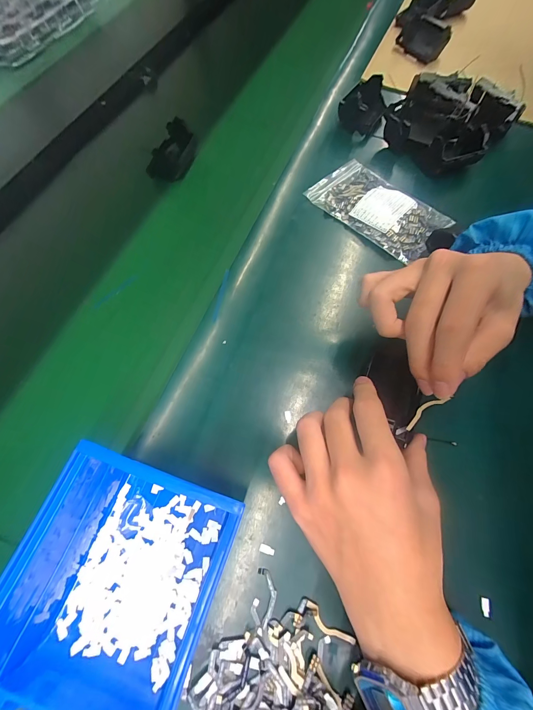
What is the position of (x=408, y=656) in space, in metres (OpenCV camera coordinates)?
(0.074, 0.157, 0.148)

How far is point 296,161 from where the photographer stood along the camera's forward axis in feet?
1.22

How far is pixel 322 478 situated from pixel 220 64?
1.25 metres

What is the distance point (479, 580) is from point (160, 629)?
229 millimetres

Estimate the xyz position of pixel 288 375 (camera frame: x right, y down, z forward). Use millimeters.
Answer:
(21, 20, 270)

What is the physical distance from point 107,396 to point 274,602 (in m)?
0.23

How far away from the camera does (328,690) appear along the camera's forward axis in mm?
181

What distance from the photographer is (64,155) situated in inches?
16.60

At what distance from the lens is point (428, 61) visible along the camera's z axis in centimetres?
47.0

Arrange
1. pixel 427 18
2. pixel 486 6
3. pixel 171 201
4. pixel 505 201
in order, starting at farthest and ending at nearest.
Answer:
pixel 486 6 → pixel 505 201 → pixel 427 18 → pixel 171 201

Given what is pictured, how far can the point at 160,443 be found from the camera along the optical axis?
237 mm

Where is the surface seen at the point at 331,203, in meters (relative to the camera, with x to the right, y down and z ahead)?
(0.078, -0.183, 0.344)

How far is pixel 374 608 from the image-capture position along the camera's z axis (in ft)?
0.52

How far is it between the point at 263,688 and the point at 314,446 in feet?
0.51

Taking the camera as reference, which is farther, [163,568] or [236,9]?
[236,9]

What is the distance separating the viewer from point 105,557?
205mm

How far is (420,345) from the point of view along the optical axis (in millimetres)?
197

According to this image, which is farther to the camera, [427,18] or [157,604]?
[427,18]

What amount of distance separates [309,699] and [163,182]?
1.700ft

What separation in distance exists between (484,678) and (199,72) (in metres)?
1.38

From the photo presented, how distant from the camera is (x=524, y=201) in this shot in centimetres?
56.4

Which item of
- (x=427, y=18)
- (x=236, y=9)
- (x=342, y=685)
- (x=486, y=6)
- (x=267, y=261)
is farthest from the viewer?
(x=236, y=9)

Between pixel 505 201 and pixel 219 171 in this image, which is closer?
pixel 219 171
